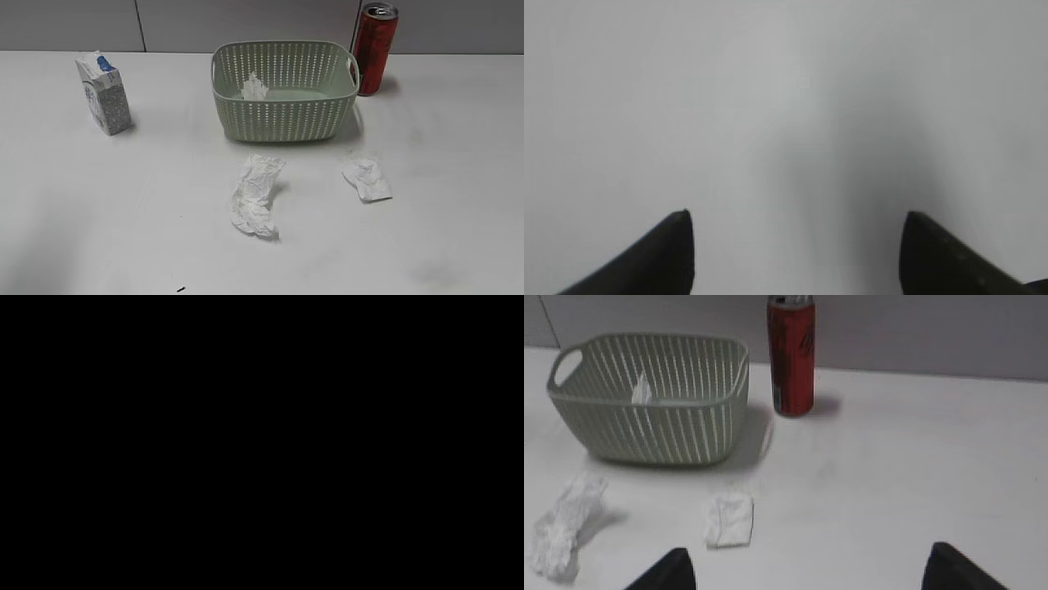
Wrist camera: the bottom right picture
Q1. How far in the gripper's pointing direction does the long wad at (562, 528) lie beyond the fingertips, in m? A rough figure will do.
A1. 0.28 m more.

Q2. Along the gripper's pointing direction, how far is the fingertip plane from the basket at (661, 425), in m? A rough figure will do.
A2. It's 0.36 m.

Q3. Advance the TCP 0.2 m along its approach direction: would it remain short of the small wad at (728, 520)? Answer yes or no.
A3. Yes

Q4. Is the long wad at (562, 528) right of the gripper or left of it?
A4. Pretty sure it's left.

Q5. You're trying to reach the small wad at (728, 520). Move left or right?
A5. Left, judging by the image.

